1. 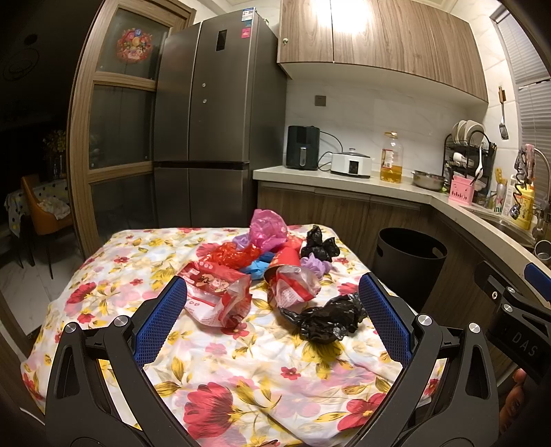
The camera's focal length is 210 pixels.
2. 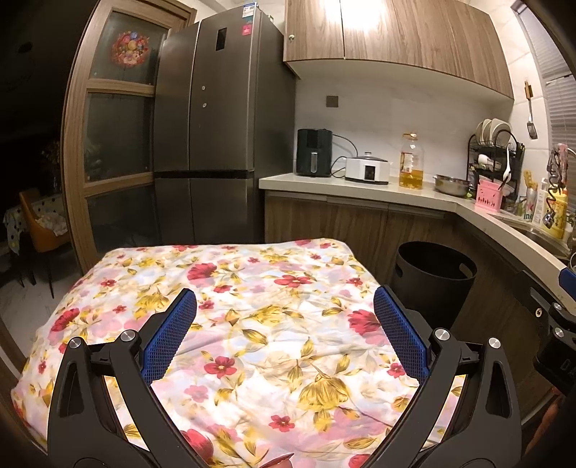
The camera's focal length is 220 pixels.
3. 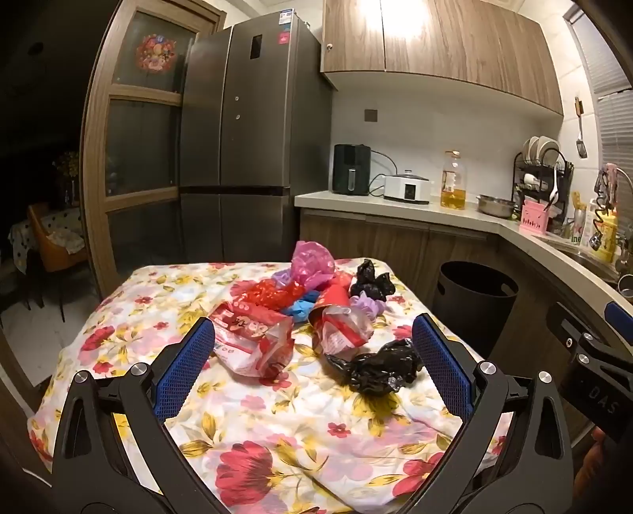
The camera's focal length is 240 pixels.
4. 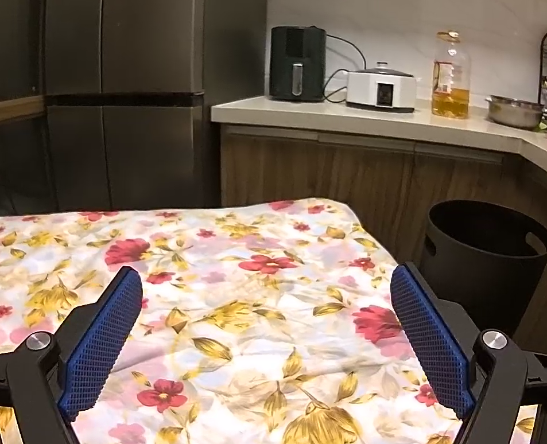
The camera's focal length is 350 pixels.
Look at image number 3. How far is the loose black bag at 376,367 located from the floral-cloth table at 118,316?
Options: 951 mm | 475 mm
475 mm
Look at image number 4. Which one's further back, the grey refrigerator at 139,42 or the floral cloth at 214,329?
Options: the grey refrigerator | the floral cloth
the grey refrigerator
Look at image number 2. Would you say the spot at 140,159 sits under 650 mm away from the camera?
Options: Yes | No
No
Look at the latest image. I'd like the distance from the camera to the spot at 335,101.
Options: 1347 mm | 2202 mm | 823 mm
1347 mm
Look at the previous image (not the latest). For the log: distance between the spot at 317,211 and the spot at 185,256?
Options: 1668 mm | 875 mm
875 mm
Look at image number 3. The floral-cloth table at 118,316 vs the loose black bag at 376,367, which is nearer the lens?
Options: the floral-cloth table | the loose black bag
the loose black bag
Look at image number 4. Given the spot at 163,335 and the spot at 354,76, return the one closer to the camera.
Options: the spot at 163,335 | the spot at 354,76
the spot at 163,335
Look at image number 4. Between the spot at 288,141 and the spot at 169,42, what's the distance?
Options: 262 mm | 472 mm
472 mm
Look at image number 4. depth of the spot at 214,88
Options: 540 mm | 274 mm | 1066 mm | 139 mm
1066 mm
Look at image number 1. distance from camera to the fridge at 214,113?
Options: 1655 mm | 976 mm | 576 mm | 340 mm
976 mm
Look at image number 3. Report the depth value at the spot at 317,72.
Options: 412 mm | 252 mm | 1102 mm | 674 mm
1102 mm
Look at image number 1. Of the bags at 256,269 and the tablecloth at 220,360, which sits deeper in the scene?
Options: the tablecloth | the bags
the bags
